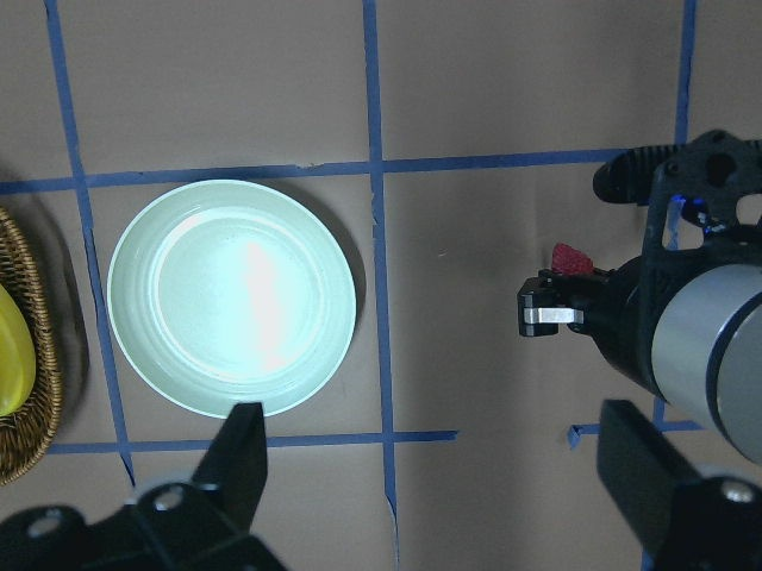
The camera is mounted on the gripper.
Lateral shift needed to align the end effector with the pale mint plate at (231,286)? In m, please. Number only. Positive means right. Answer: -0.148
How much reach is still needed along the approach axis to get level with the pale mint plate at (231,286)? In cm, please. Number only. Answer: 29.5
